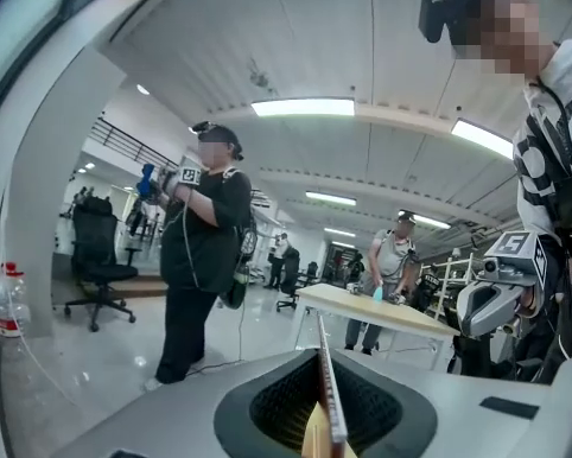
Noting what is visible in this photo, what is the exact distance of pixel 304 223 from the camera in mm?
5836

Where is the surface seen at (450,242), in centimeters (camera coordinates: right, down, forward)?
(450.9, 18.6, 373.3)

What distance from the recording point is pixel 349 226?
5160mm

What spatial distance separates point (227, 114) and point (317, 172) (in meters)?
2.011

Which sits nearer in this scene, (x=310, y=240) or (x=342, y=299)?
(x=342, y=299)

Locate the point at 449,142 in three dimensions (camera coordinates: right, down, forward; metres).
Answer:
(1.976, -1.218, 1.672)

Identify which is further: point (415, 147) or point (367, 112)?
point (415, 147)

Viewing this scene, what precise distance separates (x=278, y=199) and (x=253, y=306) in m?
3.490

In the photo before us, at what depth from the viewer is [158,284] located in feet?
7.285

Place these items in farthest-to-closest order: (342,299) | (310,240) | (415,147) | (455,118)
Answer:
(310,240), (415,147), (455,118), (342,299)

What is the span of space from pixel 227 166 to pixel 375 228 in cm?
483.5

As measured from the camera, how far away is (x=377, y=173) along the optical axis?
3005 millimetres

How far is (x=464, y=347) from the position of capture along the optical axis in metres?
0.608

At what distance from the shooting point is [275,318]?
2.446 metres

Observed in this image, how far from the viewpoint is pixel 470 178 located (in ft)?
6.341

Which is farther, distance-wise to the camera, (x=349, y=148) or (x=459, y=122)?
(x=349, y=148)

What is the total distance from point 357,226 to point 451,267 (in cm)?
281.2

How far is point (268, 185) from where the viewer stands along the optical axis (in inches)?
197.06

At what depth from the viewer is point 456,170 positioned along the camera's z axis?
1.978 metres

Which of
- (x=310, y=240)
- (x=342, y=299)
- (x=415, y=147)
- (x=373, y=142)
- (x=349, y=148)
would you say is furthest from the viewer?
(x=310, y=240)

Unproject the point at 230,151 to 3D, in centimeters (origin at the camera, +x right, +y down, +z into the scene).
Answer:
(-31.5, -44.1, 101.0)

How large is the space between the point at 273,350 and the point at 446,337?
4.854ft

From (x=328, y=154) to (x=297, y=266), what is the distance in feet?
6.699
